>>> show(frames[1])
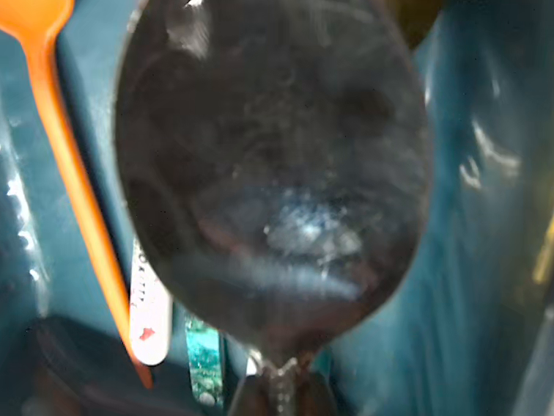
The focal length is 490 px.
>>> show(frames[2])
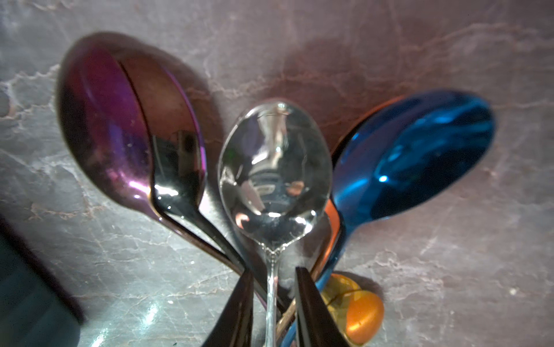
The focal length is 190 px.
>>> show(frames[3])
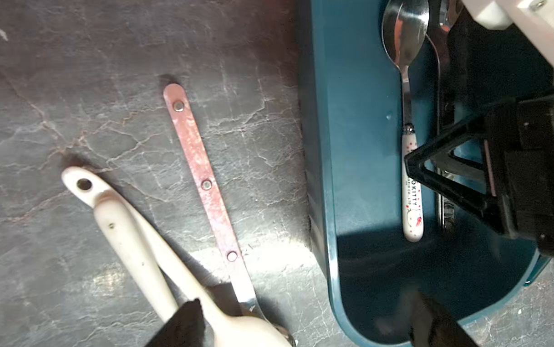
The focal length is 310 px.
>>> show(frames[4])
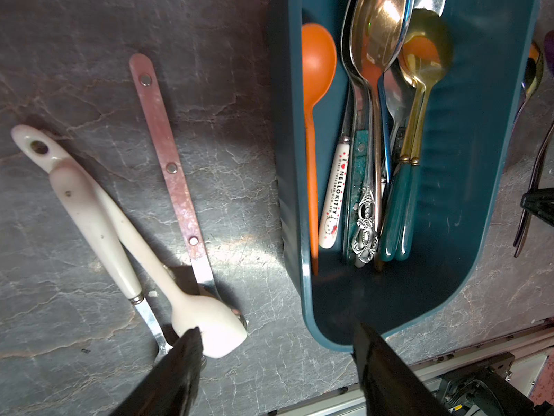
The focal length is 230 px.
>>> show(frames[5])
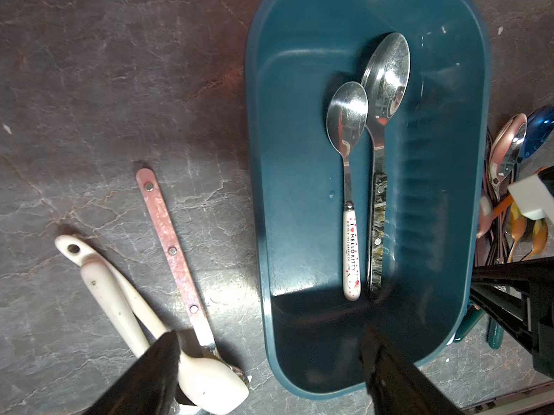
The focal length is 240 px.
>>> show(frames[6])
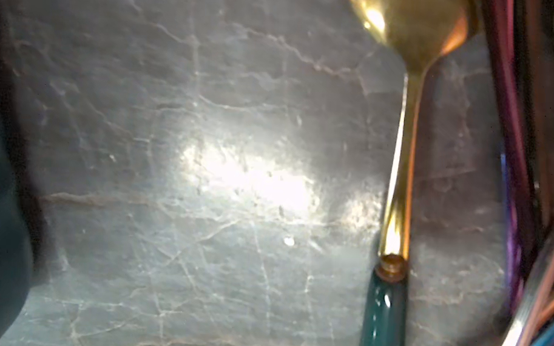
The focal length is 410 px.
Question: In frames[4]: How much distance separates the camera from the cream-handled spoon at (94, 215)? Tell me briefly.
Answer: Roughly 13.0 centimetres.

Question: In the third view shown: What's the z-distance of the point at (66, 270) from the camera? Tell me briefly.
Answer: 19.2 centimetres or so.

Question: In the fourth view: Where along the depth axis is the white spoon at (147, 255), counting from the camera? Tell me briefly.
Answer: Roughly 14.9 centimetres.

